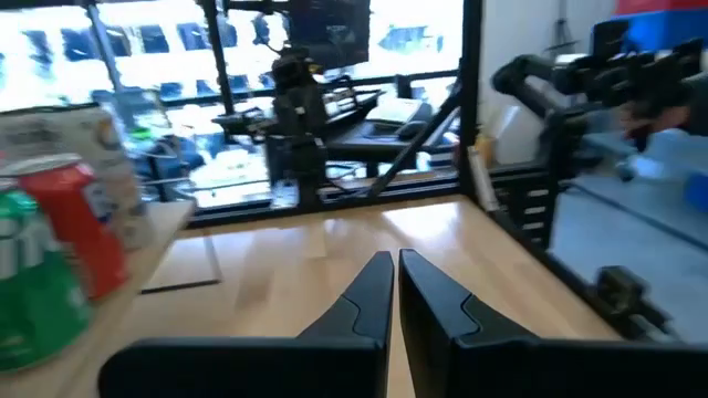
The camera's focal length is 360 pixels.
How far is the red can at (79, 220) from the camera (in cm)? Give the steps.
Actual span ≈ 12.3 cm
Edge pixels: (35, 158), (124, 281)
Apparent span = √((124 − 35)² + (281 − 158)²) = 152 px
Distance from the camera = focal length × actual span ÷ apparent span = 360 × 12.3 ÷ 152 = 29.1 cm
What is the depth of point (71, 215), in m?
0.277
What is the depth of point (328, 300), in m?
0.519
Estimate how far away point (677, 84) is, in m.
0.477
